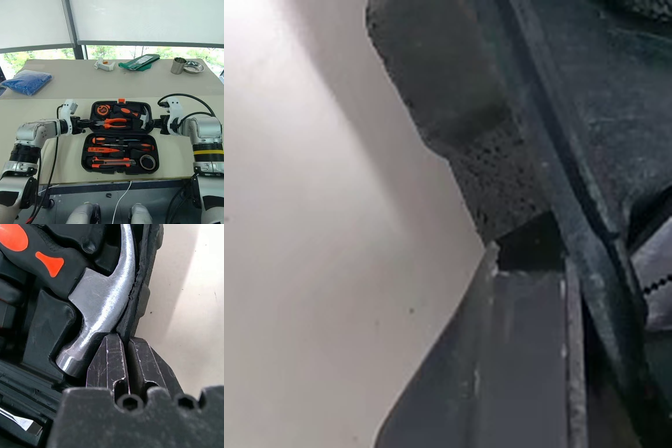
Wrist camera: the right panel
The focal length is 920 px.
Find the distance between the spot at (582, 263) and the camera. Tell me briefly.
From where the picture was taken, the spot at (582, 263) is about 3.4 inches away.

Find the distance between the spot at (485, 414) and the camera. Tell me briefly.
From where the picture was taken, the spot at (485, 414) is about 2.6 inches away.

Find the distance between the spot at (543, 145) and the camera. Tell me briefly.
From where the picture was taken, the spot at (543, 145) is about 3.4 inches away.

Find the distance between the spot at (329, 273) and the camera. Tell me briefly.
From where the picture was taken, the spot at (329, 273) is about 4.6 inches away.

Find the distance between the spot at (631, 254) and the camera. Tell me briefly.
From where the picture was taken, the spot at (631, 254) is about 3.7 inches away.

Find the distance between the spot at (654, 300) and the camera. Tell me briefly.
From where the picture was taken, the spot at (654, 300) is about 3.7 inches away.

Work out how far the spot at (343, 226) is from the camera's viewpoint. Tell me briefly.
In this image, the depth of the spot at (343, 226) is roughly 4.6 inches.

